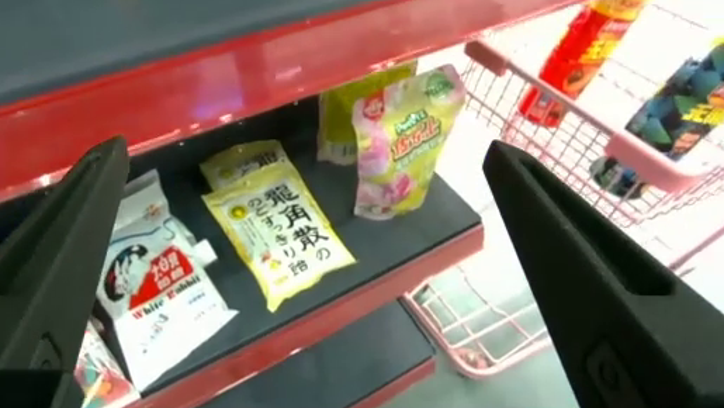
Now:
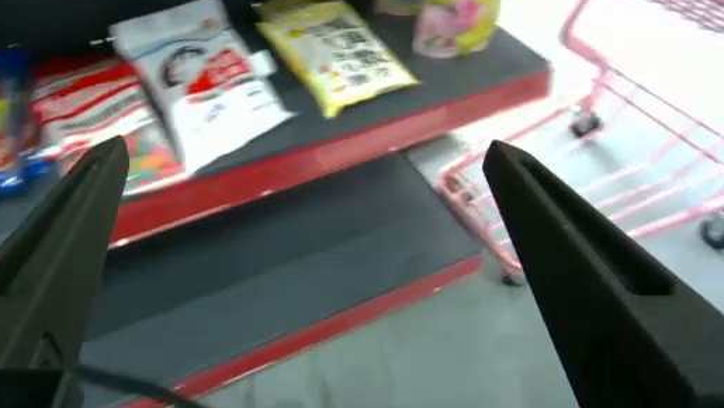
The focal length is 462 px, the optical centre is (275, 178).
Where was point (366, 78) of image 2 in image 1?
[306, 263]
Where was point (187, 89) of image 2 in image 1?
[132, 300]
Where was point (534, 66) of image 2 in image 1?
[466, 225]
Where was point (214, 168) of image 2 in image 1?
[160, 383]
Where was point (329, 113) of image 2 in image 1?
[271, 307]
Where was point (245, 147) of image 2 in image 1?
[189, 356]
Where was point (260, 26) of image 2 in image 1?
[205, 199]
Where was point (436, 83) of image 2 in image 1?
[374, 255]
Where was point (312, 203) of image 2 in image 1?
hidden
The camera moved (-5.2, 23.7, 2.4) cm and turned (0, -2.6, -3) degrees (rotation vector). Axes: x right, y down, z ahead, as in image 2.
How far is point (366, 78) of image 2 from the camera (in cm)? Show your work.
Match in image 1: (306, 263)
Lens distortion: small
Corrected for the turn = (306, 263) rotated by (0, 2.6, 3) degrees = (323, 265)
Shift in y = 265 - 78 = 187 px
Pixels from centre = 265 - 178 = 87 px
Depth = (focal length · move down - pixels from centre · move ahead) / shift = (462 · 23.7 - 87 · 2.4) / 187 = (10949.4 - 208.8) / 187 = 10740.6 / 187 = 57.4 cm
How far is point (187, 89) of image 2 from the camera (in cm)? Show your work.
Match in image 1: (132, 300)
Lens distortion: small
Corrected for the turn = (132, 300) rotated by (0, 2.6, 3) degrees = (149, 291)
Shift in y = 291 - 89 = 202 px
Pixels from centre = 291 - 178 = 113 px
Depth = (focal length · move down - pixels from centre · move ahead) / shift = (462 · 23.7 - 113 · 2.4) / 202 = (10949.4 - 271.2) / 202 = 10678.2 / 202 = 52.9 cm
